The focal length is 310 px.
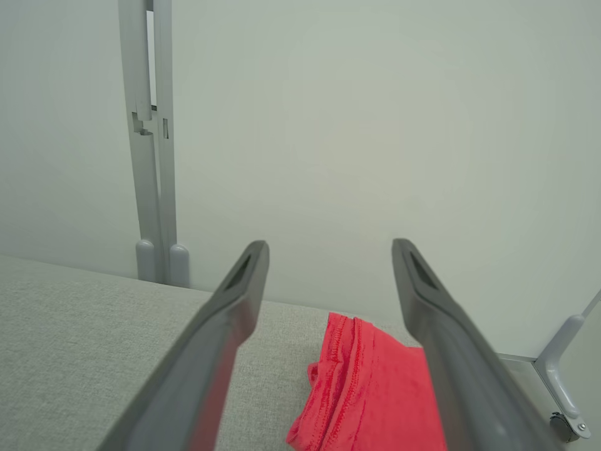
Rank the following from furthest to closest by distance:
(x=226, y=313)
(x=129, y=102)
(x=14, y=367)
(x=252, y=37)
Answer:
(x=129, y=102)
(x=252, y=37)
(x=14, y=367)
(x=226, y=313)

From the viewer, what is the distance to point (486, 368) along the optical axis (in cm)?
6.2

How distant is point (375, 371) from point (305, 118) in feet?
1.40

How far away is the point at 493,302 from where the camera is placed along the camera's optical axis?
2.249ft

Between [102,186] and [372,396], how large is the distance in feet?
2.10

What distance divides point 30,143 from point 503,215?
93.1 centimetres

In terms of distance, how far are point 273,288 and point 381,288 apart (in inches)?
9.65

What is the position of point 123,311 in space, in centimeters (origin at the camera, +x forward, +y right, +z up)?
(34.4, -19.2, -9.4)

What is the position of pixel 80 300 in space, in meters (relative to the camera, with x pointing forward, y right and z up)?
(0.348, -0.242, -0.083)

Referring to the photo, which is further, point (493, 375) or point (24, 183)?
point (24, 183)

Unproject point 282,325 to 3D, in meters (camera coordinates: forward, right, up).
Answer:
(0.368, -0.021, -0.118)

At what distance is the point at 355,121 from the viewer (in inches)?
20.96

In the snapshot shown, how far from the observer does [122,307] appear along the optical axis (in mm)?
350

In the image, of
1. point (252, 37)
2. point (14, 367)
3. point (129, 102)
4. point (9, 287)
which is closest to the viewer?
point (14, 367)

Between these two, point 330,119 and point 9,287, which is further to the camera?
point 330,119

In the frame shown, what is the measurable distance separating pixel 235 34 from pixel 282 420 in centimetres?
52.8

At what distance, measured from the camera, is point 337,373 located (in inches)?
9.41

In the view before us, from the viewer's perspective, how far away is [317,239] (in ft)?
2.12

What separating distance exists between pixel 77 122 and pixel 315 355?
58.8 cm

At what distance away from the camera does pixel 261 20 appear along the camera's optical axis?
47.6 cm

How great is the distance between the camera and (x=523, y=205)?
1.889 ft

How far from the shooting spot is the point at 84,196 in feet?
2.12

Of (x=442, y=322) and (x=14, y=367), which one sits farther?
(x=14, y=367)
